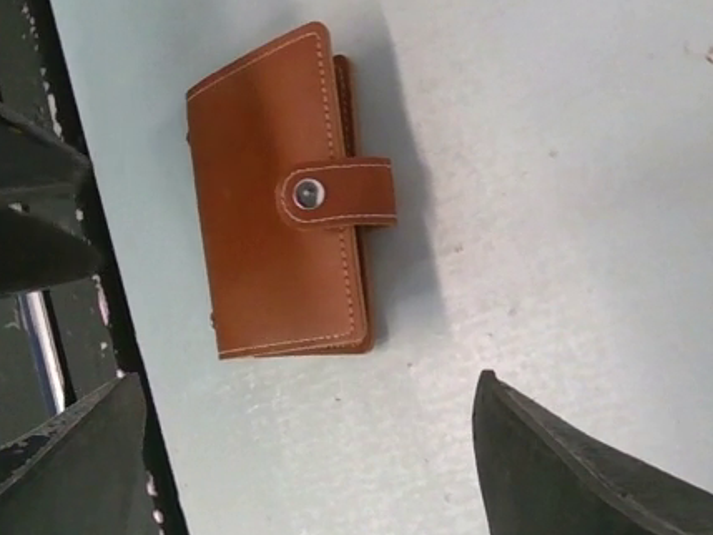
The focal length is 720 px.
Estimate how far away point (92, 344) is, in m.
0.35
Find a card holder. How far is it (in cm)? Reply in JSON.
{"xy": [290, 195], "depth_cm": 22.7}
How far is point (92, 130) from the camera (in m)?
0.34
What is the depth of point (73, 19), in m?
0.34
